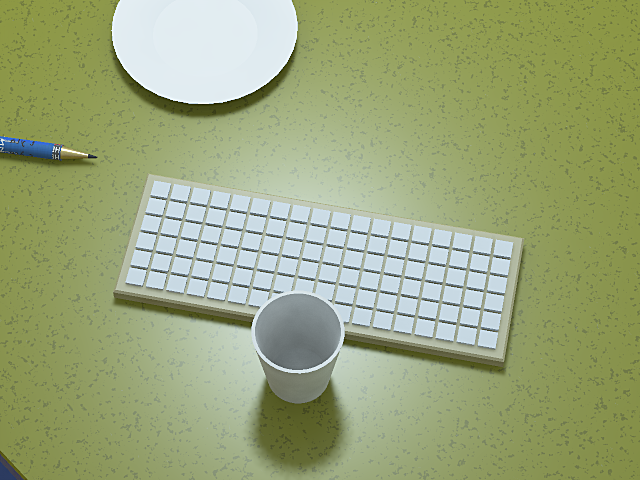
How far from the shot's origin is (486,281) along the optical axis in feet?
5.55

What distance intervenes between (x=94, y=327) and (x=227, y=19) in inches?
14.22

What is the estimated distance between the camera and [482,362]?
166.3 cm

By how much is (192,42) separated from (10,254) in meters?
0.29

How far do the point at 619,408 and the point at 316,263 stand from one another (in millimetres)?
301

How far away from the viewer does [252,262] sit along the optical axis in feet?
5.57

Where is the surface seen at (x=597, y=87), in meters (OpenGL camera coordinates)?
(0.271, 0.149, -1.819)

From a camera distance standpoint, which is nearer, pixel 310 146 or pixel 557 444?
pixel 557 444

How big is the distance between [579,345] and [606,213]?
143 millimetres

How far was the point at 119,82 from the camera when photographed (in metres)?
1.82

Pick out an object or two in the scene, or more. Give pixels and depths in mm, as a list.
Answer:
- plate (204, 45): 1836 mm

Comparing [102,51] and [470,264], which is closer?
[470,264]

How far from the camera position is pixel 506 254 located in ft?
5.59

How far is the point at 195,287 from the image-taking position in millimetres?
1685

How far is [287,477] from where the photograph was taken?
1611mm

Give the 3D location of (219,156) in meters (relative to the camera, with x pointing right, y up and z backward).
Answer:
(-0.096, 0.080, -1.776)

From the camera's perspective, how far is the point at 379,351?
5.487ft

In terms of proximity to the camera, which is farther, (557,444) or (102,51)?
(102,51)
